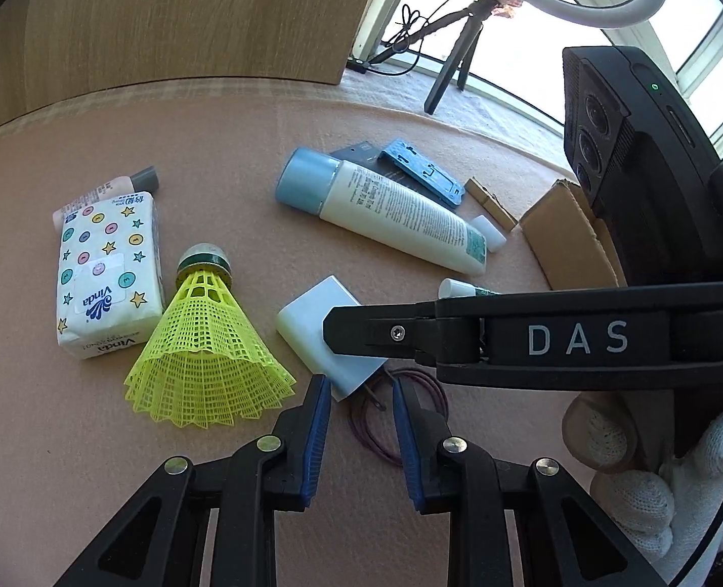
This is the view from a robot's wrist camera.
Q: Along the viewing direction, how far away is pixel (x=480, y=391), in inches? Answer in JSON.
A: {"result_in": 6.7}
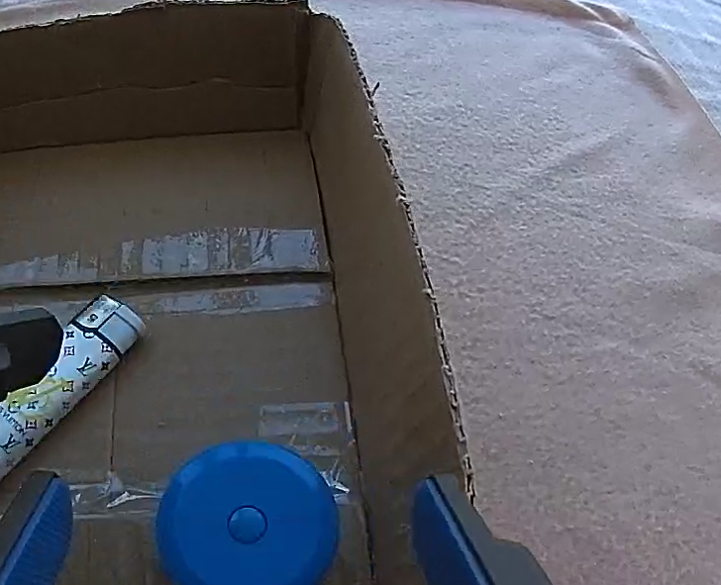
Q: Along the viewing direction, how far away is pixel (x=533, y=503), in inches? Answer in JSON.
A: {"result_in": 7.4}
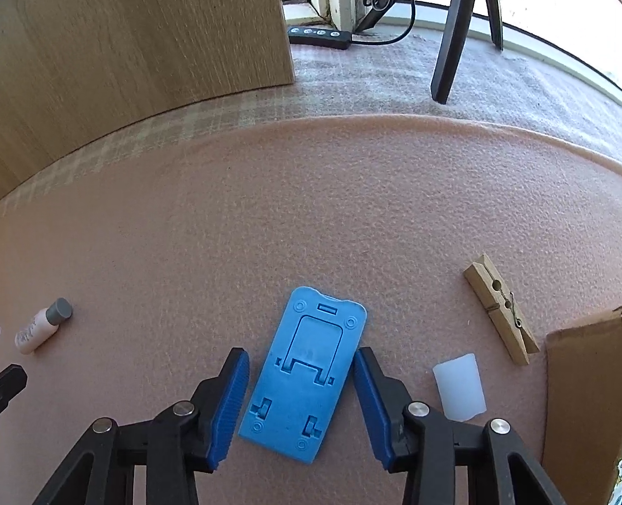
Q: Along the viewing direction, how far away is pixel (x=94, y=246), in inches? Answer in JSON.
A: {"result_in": 6.3}
